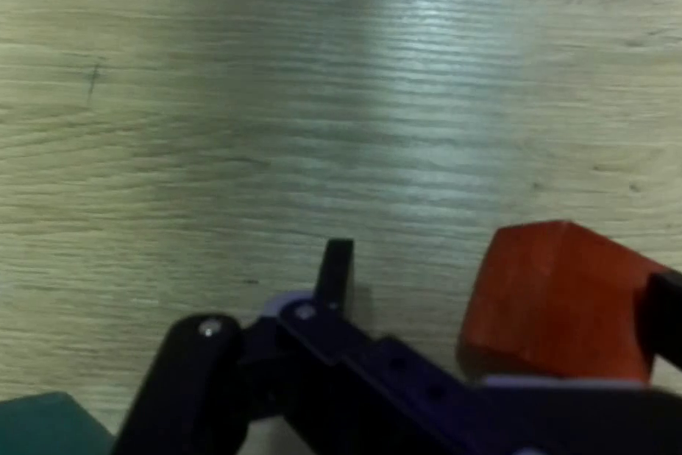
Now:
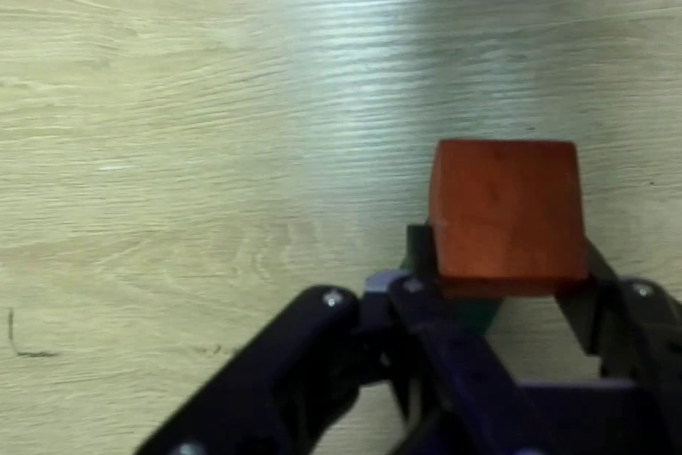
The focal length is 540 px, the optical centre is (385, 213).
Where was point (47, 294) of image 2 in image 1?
out of view
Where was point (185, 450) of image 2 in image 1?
on the gripper
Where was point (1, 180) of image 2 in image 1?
out of view
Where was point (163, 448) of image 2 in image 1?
on the gripper
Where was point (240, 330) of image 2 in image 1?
out of view
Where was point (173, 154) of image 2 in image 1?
out of view
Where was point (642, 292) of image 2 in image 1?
on the gripper
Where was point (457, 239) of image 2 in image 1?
moved
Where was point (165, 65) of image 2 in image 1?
out of view
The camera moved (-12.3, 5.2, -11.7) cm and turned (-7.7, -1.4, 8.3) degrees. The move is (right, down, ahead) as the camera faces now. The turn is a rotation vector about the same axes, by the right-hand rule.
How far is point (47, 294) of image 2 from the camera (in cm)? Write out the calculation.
Match in image 1: out of view, so can't triangulate
Estimated depth ≈ 31.8 cm
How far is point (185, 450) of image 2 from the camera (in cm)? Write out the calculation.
Match in image 1: it moves with the camera, so can't triangulate
Estimated depth ≈ 7.9 cm
